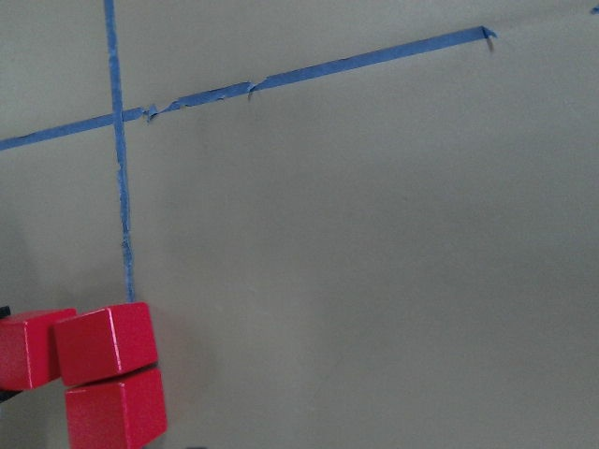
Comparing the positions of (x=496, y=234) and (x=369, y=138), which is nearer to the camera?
(x=496, y=234)

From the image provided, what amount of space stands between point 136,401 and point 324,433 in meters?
0.141

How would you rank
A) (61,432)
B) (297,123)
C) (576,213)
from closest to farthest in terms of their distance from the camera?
1. (576,213)
2. (297,123)
3. (61,432)

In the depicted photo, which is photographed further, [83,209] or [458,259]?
[83,209]

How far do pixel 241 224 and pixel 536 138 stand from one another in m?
0.228

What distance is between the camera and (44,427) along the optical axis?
14.78 inches

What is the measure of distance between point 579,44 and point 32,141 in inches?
18.29

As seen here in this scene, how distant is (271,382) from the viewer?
0.333 meters

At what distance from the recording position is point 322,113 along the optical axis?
0.343 m

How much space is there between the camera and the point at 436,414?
0.303m

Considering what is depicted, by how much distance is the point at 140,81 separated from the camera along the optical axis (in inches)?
15.18

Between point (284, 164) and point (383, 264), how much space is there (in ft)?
0.362

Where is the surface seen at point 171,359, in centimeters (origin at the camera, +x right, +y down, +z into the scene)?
(-10.5, 11.2, 35.4)

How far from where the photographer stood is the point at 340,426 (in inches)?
12.51

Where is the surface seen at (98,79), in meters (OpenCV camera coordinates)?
(-0.185, -0.132, 0.396)

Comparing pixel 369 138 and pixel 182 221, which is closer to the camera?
pixel 369 138

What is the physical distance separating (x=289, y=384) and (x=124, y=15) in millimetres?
356

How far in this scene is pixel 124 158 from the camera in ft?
1.253

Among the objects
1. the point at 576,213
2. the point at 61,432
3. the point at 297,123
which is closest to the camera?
the point at 576,213

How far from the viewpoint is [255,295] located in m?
0.342

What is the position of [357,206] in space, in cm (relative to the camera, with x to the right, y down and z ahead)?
(4.3, -1.3, 33.0)

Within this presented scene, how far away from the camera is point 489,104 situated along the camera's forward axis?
1.031 feet

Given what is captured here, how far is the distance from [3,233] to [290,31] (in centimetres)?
32.3
